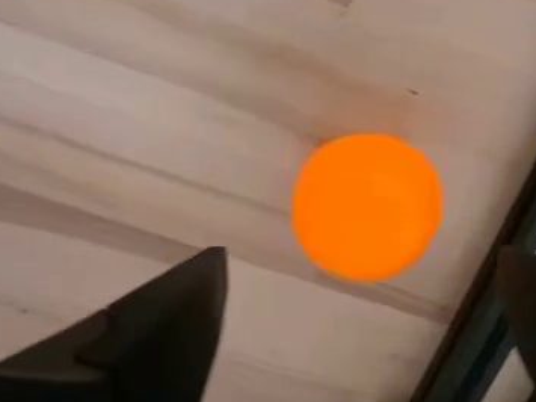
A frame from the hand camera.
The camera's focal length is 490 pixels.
In reality, the ball at pixel (369, 206) is 52 millimeters wide.
Relative to the camera, the ball at pixel (369, 206) sits at a depth of 162 millimeters.
